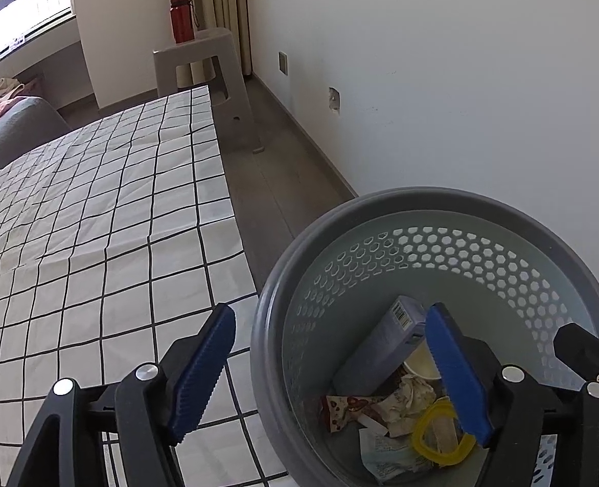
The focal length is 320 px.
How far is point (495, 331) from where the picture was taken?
27.7 cm

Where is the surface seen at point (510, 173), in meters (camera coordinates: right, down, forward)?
(0.288, -0.096, 0.353)

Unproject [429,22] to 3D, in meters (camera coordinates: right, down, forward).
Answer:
(0.201, -0.358, 0.383)

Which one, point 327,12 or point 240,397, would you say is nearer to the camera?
point 240,397

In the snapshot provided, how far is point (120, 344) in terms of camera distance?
7.44 inches

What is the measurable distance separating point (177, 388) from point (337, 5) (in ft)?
2.752

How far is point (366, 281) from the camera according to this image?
11.45 inches

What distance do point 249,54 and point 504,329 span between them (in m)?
1.906

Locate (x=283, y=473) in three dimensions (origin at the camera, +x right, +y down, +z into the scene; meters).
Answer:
(-0.012, 0.120, 0.132)

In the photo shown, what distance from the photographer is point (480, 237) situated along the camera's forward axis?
9.86 inches

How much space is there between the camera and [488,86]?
1.100 ft

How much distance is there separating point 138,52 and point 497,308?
2104 millimetres

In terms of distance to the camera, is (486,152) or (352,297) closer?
(352,297)

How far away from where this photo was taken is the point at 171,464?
51 millimetres

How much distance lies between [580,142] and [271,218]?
0.782 meters

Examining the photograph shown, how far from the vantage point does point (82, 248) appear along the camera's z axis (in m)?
0.255

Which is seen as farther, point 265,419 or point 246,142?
point 246,142

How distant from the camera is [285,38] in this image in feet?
3.358

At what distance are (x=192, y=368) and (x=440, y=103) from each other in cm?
51.8

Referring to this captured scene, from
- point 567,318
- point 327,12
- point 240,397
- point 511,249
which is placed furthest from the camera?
point 327,12

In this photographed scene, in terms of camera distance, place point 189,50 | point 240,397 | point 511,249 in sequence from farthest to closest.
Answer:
point 189,50
point 511,249
point 240,397

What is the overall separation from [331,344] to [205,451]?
0.608ft

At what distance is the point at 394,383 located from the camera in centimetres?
33.6
